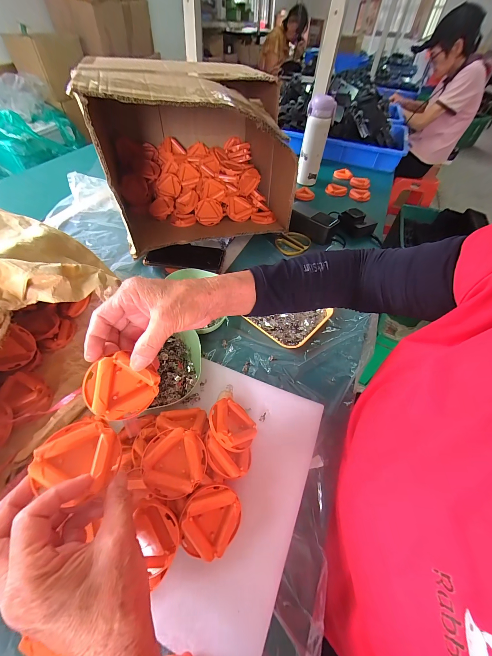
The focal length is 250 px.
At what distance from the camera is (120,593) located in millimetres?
154

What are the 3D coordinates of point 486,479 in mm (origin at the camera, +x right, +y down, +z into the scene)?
(158, 99, 164)

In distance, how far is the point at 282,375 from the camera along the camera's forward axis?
1.304 feet

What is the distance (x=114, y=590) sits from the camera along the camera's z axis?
0.503 feet

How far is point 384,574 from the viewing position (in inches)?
7.94

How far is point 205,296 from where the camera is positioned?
24.4 cm

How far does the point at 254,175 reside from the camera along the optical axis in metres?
0.67

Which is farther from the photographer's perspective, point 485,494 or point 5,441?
point 5,441

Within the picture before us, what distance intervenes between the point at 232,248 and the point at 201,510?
0.52m

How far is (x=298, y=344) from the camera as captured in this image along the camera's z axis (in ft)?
1.41

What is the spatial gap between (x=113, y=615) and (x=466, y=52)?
110.61 inches

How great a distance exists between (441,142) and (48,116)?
280.8 centimetres

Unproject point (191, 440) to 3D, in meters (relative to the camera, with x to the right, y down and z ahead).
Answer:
(-0.058, 0.119, 0.267)

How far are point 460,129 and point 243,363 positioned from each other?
244.8 centimetres

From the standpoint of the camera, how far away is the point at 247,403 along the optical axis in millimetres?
357

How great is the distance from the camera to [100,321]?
0.23 m

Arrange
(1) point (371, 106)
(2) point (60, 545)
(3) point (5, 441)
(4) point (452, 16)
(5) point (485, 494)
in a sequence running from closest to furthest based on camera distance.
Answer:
(5) point (485, 494) → (2) point (60, 545) → (3) point (5, 441) → (1) point (371, 106) → (4) point (452, 16)

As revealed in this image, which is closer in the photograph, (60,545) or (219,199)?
(60,545)

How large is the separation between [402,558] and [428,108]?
2.46 meters

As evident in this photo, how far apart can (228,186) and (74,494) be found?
68.6 centimetres

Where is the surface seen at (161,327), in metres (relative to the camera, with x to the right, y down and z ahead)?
(-0.075, 0.000, 0.225)

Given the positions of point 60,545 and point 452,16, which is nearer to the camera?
point 60,545

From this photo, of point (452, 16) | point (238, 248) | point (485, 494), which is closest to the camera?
point (485, 494)
